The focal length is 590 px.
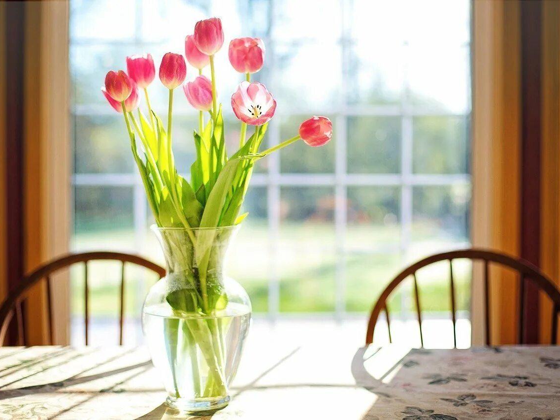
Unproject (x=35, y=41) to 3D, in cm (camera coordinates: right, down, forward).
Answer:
(-96, -66, 235)

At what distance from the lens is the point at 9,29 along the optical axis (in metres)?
2.38

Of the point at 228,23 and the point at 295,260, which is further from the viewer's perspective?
the point at 295,260

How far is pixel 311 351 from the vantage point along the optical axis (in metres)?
1.23

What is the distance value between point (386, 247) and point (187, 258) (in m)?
1.85

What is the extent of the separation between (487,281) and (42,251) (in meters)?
1.74

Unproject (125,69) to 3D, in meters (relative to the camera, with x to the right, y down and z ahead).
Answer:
(-0.67, -0.61, 2.59)

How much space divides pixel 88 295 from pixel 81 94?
1.37 m

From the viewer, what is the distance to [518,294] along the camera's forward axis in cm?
235

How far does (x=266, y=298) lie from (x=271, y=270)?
425 cm

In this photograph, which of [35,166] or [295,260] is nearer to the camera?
[35,166]

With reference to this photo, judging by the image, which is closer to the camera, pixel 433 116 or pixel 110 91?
pixel 110 91

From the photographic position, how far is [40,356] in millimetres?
1198

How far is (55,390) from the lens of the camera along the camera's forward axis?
0.99 meters

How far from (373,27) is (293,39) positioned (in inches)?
13.8

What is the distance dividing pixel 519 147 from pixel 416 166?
1.45ft

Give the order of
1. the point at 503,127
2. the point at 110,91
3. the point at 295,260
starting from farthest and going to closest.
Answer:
the point at 295,260 > the point at 503,127 > the point at 110,91

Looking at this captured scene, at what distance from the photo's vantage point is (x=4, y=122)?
236cm

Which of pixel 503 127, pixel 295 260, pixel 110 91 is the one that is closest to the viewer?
pixel 110 91

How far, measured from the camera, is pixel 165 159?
0.88m

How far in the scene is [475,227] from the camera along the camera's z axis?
2422 millimetres

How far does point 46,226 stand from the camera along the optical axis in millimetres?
2396

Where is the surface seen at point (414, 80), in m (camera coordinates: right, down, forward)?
(0.59, -0.57, 2.60)
